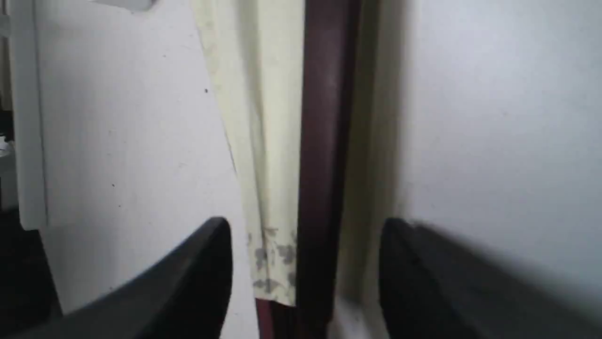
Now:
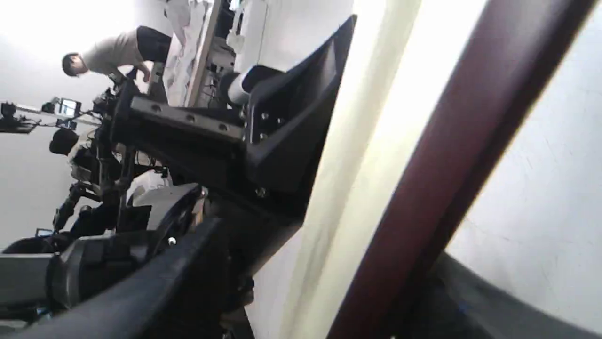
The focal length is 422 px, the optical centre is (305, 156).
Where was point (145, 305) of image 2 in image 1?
on the gripper
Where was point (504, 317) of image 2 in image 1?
on the gripper
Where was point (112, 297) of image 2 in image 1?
on the gripper
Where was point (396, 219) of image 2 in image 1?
on the gripper
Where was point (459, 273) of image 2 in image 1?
on the gripper
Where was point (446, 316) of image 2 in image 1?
on the gripper
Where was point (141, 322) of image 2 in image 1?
on the gripper
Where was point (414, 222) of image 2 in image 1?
on the gripper
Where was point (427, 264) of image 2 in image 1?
on the gripper
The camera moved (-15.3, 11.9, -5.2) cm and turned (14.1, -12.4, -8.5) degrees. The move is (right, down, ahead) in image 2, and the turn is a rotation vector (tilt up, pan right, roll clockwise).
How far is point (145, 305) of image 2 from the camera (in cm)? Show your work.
Match in image 1: it moves with the camera, so can't triangulate
Depth ≈ 7.1 cm
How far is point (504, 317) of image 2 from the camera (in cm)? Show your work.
Match in image 1: it moves with the camera, so can't triangulate
Depth ≈ 6.8 cm
